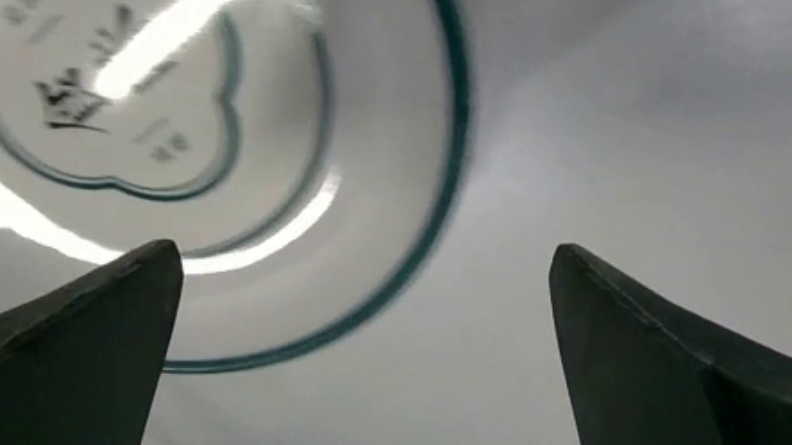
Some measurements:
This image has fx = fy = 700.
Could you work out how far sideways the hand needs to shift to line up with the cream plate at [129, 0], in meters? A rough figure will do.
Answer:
With respect to the gripper tips, the lateral displacement of the cream plate at [129, 0] is 0.06 meters left.
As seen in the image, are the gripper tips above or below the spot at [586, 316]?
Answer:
The gripper tips appear above the spot at [586, 316] in the image.
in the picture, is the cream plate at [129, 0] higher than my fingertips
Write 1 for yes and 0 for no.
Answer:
1.
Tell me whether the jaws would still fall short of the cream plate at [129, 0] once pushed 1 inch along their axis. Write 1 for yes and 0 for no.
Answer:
1
